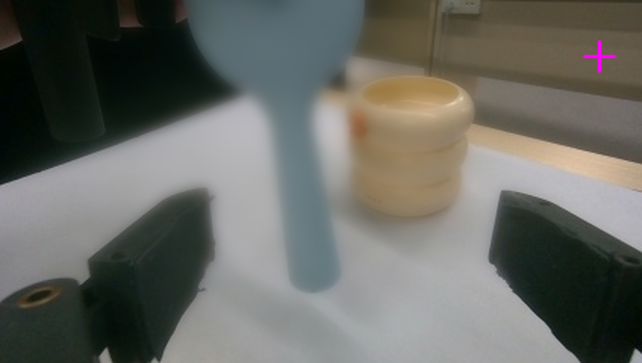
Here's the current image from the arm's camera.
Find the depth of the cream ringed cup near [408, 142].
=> 0.242 meters
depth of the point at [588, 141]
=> 1.618 meters
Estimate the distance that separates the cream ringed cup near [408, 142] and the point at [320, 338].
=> 0.148 meters
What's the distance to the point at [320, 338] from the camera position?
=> 0.208 meters
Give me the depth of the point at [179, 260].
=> 0.074 meters
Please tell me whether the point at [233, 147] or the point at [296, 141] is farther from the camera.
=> the point at [233, 147]
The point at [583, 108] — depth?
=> 1.436 meters
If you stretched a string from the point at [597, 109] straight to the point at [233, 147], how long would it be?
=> 1.663 meters
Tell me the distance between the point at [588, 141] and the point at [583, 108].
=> 0.278 meters
